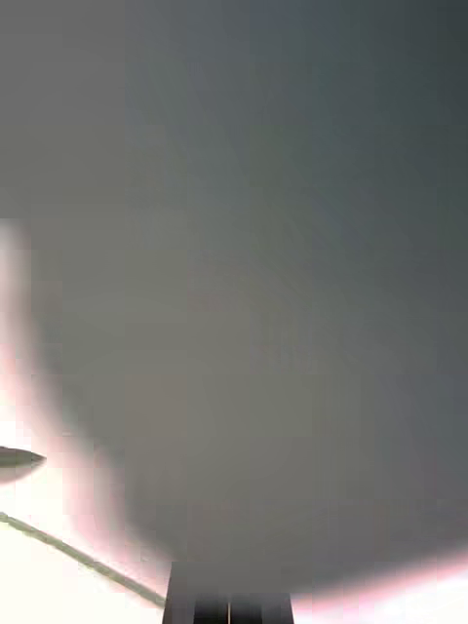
Of the point at x=21, y=419 and the point at x=105, y=552, the shallower in depth is the point at x=105, y=552.
From the lens, the point at x=95, y=576 is about twenty-six centimetres away.
Along the camera's viewing axis, the point at x=123, y=614 is twenty-five centimetres out.
The point at x=123, y=614 lies at a distance from the point at x=21, y=419 of about seventeen centimetres.
The distance from the camera to the point at x=85, y=607 comes out to twenty-five centimetres.
As the crow flies, the point at x=34, y=540 to the point at x=85, y=607 is six centimetres.
